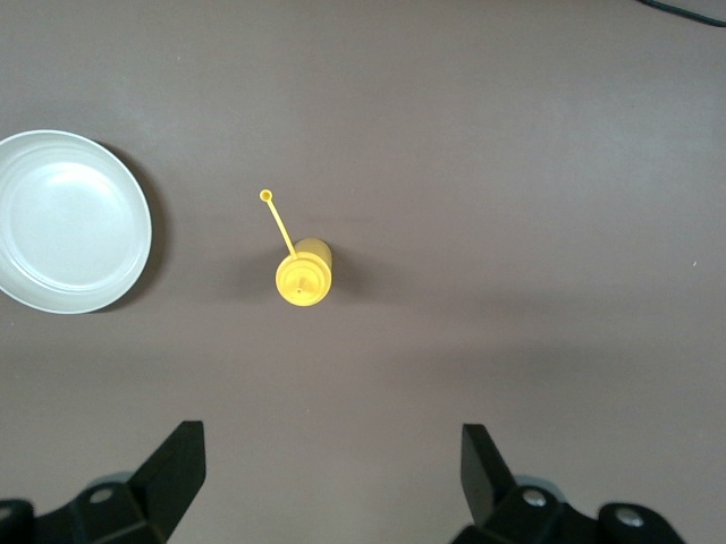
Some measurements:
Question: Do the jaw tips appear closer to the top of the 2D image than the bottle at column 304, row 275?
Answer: No

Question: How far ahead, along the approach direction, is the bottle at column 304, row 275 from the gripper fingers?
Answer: About 0.207 m

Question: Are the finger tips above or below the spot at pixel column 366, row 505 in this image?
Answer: Above

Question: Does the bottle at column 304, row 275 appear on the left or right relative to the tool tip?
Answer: Left

